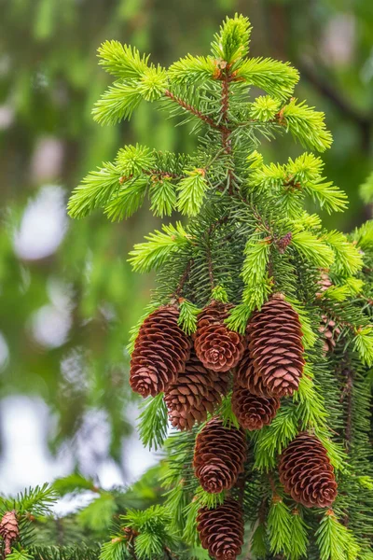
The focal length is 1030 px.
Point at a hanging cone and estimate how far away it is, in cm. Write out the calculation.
Position in the image: (277, 346)
Endpoints: (272, 296), (282, 396)
Size in pixels = √((282 − 272)² + (396 − 296)²) = 100 px
Real size ≈ 8.8 cm
Distance from the camera = focal length × real size ÷ size in pixels = 1030 × 8.8 ÷ 100 = 90.6 cm
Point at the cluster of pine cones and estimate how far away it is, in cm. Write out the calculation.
Position in the image: (217, 360)
Endpoints: (131, 368), (301, 358)
Size in pixels = √((301 − 131)² + (368 − 358)²) = 170 px
Real size ≈ 15.3 cm
Distance from the camera = focal length × real size ÷ size in pixels = 1030 × 15.3 ÷ 170 = 92.7 cm
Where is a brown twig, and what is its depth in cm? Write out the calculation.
Position in the image: (194, 111)
Endpoints: (165, 91), (226, 130)
Size in pixels = √((226 − 165)² + (130 − 91)²) = 72 px
Real size ≈ 6.8 cm
Distance from the camera = focal length × real size ÷ size in pixels = 1030 × 6.8 ÷ 72 = 97.3 cm
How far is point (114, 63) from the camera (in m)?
0.982
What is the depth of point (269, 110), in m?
0.965
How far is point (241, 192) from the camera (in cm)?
99.8
